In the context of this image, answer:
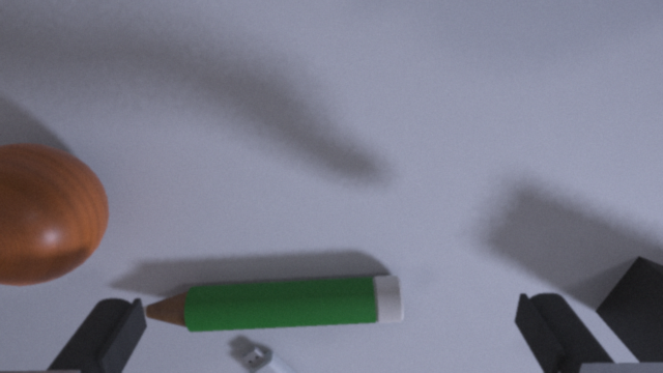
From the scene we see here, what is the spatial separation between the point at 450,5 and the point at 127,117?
10.8 centimetres

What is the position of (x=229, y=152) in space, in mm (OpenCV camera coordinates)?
(-35, -11, 144)

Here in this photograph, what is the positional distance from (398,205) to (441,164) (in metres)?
0.02

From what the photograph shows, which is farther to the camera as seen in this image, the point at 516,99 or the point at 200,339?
the point at 200,339

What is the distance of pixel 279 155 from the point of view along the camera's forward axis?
0.14m

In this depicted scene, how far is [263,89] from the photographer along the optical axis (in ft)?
0.45

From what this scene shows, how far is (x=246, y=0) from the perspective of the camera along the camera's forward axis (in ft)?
0.42

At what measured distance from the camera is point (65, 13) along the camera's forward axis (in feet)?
0.42

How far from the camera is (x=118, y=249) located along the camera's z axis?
0.520 ft

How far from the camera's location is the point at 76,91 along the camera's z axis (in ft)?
0.45

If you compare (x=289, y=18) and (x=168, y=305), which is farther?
(x=168, y=305)

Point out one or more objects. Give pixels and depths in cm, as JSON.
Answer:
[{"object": "marker", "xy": [283, 305], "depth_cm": 14.9}, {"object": "ball", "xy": [47, 213], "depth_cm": 11.5}]

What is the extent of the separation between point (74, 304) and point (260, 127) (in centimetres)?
10.5

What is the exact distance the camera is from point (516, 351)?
0.17 meters

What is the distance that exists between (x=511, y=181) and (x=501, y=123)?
0.02 metres

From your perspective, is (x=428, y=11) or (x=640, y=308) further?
(x=640, y=308)

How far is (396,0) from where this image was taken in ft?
0.41

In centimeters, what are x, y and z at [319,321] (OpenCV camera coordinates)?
(-0.4, 4.8, 15.0)
